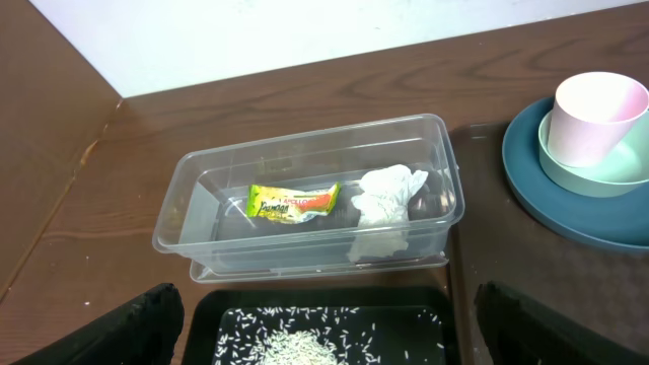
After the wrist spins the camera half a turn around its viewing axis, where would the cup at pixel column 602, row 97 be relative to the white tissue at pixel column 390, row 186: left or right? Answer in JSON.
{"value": "left"}
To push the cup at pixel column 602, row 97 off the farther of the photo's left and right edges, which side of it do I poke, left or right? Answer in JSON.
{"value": "right"}
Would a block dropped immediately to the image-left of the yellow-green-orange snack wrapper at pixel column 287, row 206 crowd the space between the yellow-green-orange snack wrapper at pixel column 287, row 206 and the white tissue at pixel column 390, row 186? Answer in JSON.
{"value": "no"}
